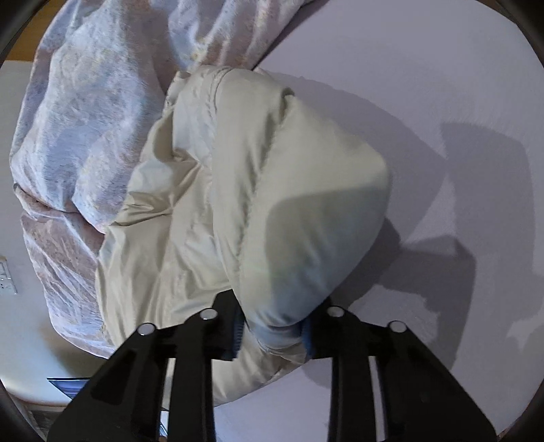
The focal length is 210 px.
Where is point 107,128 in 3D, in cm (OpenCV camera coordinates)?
(-20.7, -11.8, 18.5)

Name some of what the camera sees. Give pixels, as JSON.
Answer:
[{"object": "bed sheet", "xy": [442, 102]}]

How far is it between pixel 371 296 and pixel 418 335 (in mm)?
49

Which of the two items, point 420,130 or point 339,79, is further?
point 339,79

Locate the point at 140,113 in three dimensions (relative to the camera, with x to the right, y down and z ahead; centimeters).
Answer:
(-15.4, -12.7, 18.7)

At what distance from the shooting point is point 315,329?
7.3cm

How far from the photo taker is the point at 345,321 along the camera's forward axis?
0.236 ft

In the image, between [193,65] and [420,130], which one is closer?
[420,130]

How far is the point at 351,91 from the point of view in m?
0.15

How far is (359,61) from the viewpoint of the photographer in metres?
0.14

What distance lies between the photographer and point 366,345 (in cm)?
5.9

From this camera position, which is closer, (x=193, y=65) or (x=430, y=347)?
(x=430, y=347)

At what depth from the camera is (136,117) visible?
18.8cm

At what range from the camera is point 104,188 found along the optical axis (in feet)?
0.73

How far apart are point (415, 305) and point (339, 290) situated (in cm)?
5.9

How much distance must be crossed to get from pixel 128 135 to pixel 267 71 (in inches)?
7.33

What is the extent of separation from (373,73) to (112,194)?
0.35m

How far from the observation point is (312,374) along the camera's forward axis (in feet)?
0.48
